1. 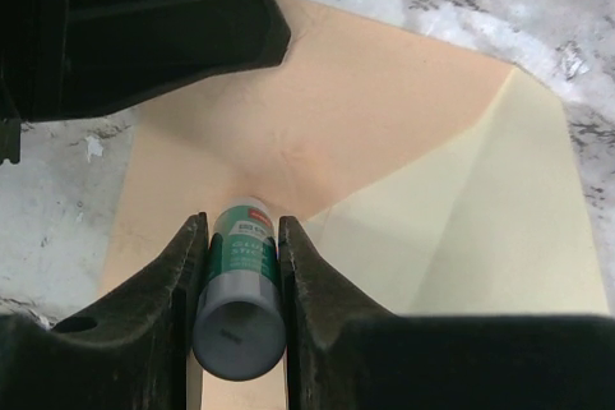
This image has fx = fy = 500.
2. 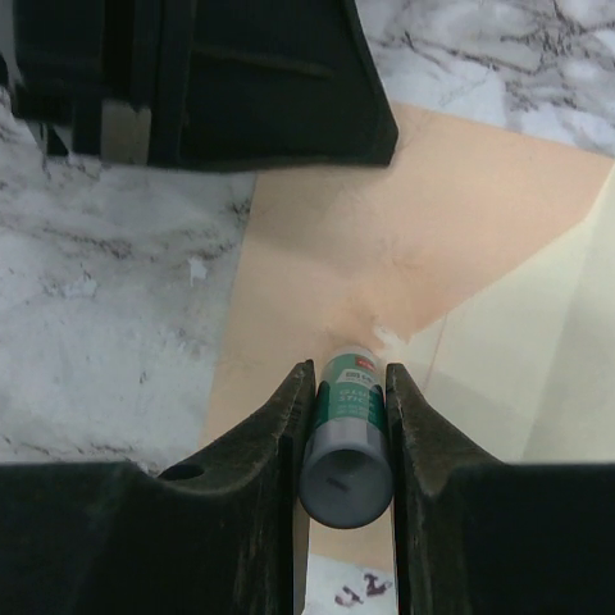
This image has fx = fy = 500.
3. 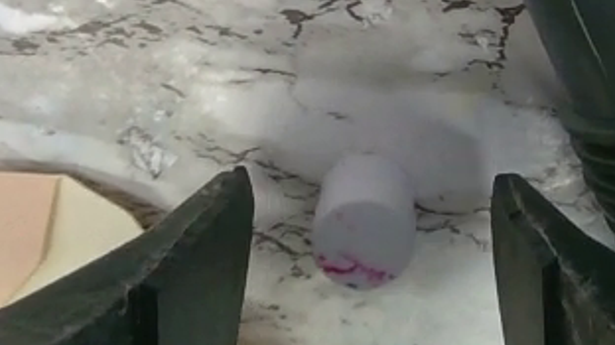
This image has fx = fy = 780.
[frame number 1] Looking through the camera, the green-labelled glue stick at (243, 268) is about 11 cm away.
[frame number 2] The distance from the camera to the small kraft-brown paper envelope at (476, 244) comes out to 17 cm.
